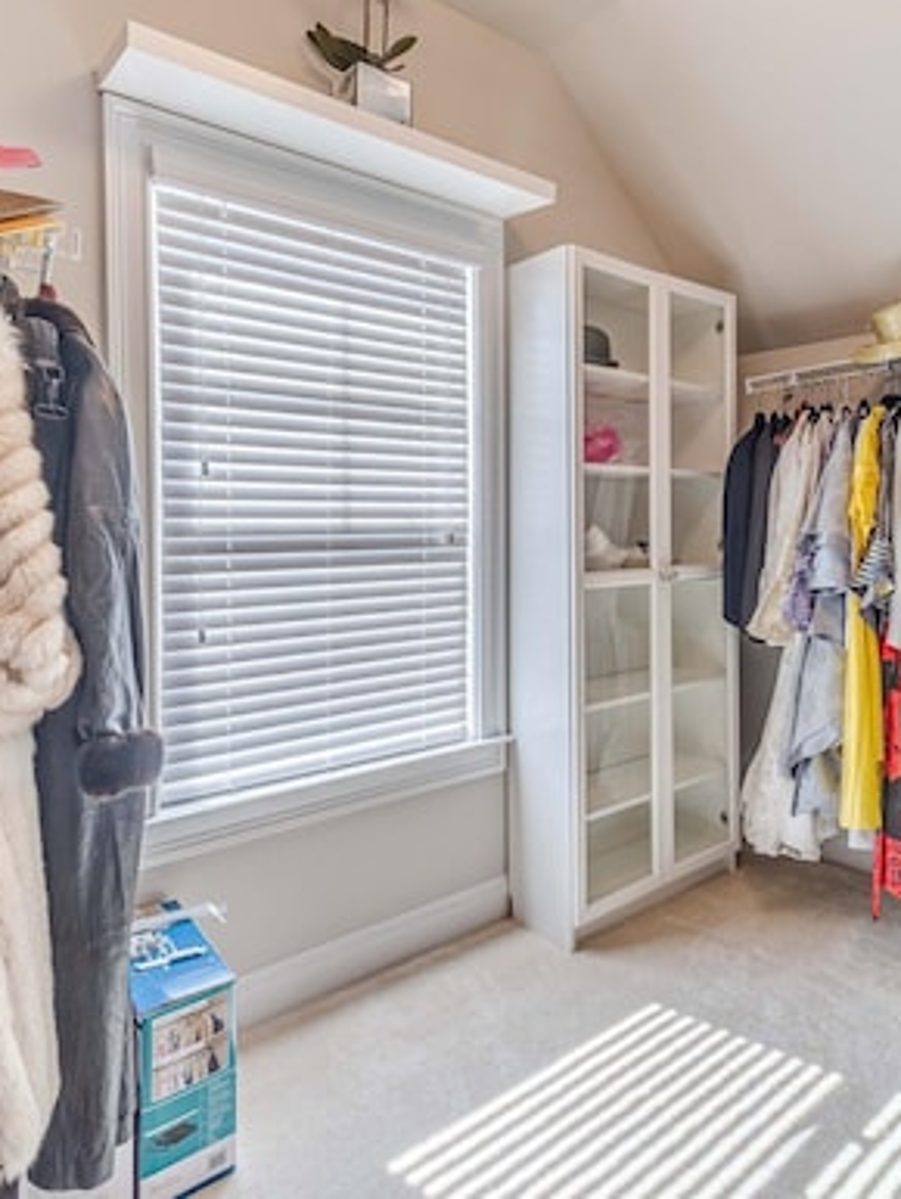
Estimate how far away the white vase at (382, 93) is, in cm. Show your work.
Endpoints: (344, 80), (413, 103)
True span ≈ 18.0 cm
Span in pixels = √((413 - 344)² + (103 - 80)²) = 73 px
Focal length ≈ 800 px
Depth = focal length × true span / span in pixels = 800 × 18.0 / 73 = 197.3 cm
